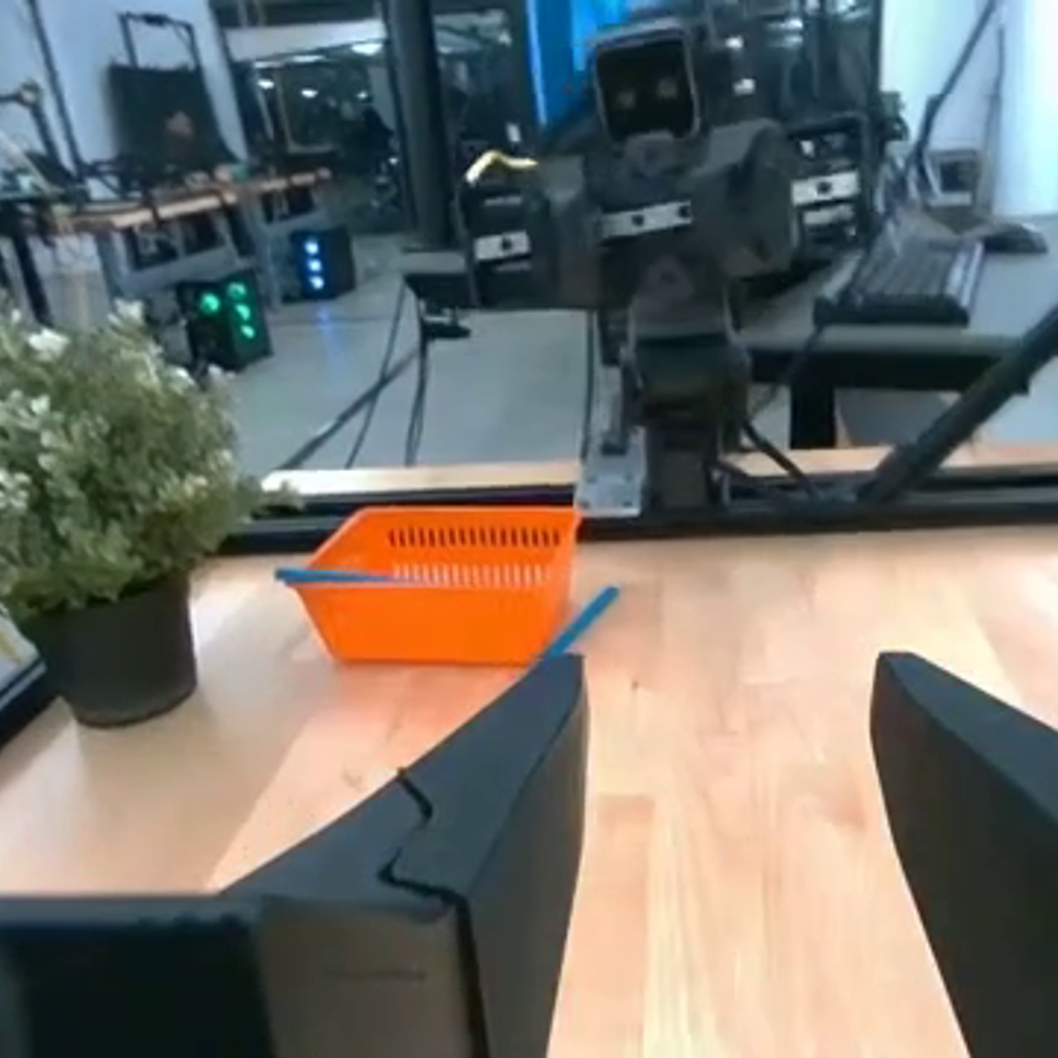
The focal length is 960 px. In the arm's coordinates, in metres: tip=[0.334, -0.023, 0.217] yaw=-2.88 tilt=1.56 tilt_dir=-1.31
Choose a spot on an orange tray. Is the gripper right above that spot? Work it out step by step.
Orange tray: pixel (462, 606)
Going straight down, the gripper lands: below the image
Gap right in the image ≈ -0.127 m
Gap up in the image ≈ 0.392 m
Image right, in the arm's axes = (cos(yaw), sin(yaw)) = (cos(-2.88), sin(-2.88)) = (-0.966, -0.259)
Image up, in the arm's axes = (-sin(yaw), cos(yaw)) = (0.259, -0.966)
Move = gap right × image right + gap up × image up = -0.127 × (-0.966, -0.259) + 0.392 × (0.259, -0.966) = (0.224, -0.346) m
Goal = tip + move = (0.334, -0.023) + (0.224, -0.346) = (0.558, -0.369) m
Distance to move = √(0.224² + (-0.346)²) = 0.412 m
Lined up (within 0.02 m)? 0.412 ≥ 0.02, so no
